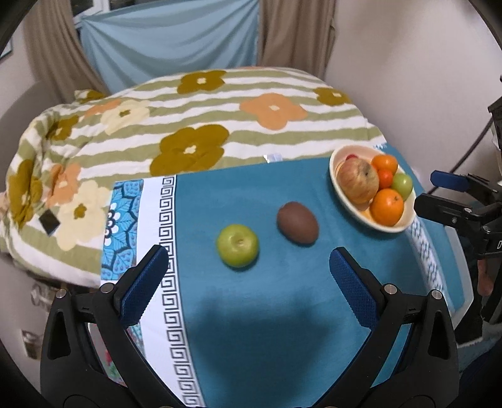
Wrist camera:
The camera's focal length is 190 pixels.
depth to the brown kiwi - 243 mm
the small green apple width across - 49 mm
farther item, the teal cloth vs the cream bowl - the cream bowl
